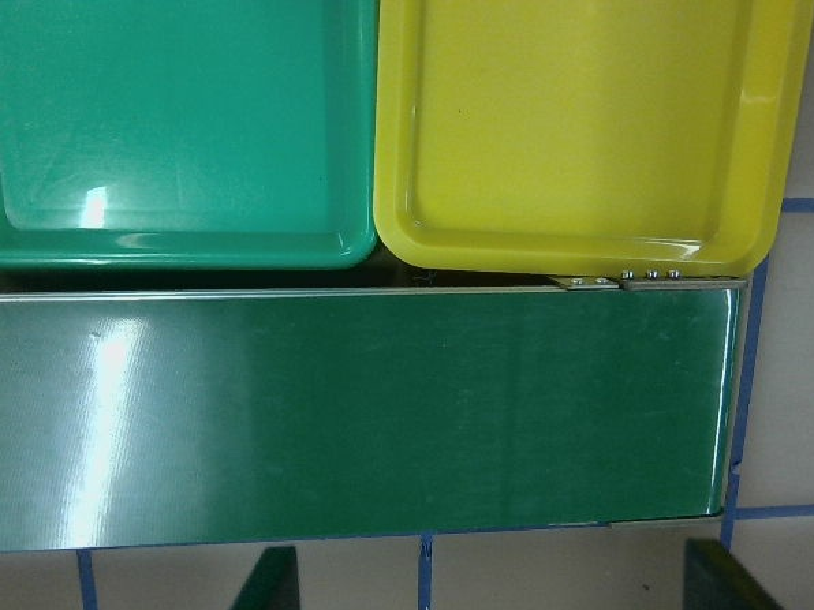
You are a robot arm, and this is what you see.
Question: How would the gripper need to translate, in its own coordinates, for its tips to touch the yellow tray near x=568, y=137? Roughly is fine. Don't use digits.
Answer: right seventy-two millimetres, then up one hundred fifty-three millimetres, then forward two hundred seventy-five millimetres

